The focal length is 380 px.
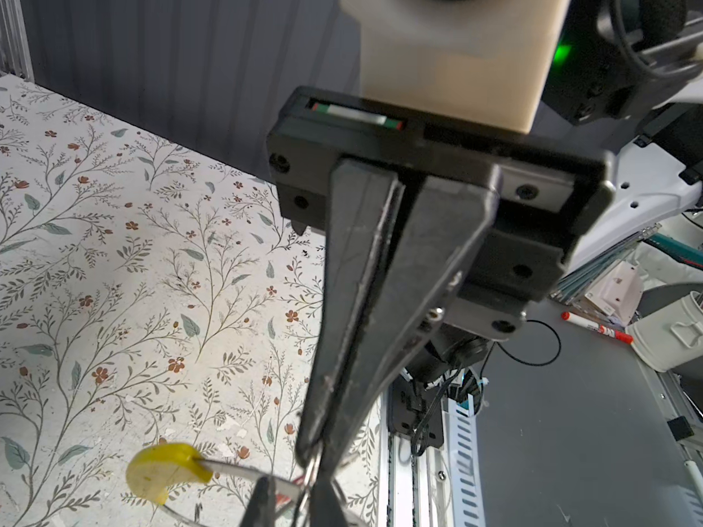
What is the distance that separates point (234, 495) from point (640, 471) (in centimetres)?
57.9

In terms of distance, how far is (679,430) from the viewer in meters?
0.68

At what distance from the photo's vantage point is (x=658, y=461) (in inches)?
24.75

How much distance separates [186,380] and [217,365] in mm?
39

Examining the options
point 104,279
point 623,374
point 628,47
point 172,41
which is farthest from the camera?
point 623,374

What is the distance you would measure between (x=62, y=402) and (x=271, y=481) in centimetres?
35.8

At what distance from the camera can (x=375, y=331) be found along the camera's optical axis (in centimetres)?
10.1

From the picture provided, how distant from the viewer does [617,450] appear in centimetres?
60.6

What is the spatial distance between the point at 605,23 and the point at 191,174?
557 millimetres

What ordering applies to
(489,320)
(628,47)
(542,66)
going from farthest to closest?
1. (628,47)
2. (489,320)
3. (542,66)

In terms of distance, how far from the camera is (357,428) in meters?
0.10

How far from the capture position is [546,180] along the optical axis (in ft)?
0.39

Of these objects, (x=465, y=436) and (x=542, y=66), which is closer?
(x=542, y=66)

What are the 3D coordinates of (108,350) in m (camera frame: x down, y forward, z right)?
(0.088, 0.369, -0.262)

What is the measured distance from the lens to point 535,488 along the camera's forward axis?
0.50 metres

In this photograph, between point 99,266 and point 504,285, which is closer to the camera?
point 504,285

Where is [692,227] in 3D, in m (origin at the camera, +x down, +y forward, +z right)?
(-0.081, 1.117, 0.843)

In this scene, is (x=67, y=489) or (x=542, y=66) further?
(x=67, y=489)

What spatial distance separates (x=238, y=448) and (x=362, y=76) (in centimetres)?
35.9

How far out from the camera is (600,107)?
0.20 metres

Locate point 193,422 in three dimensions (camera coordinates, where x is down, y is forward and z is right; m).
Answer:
(0.153, 0.364, -0.163)

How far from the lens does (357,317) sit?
10.3 cm

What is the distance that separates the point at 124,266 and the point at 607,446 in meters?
0.71
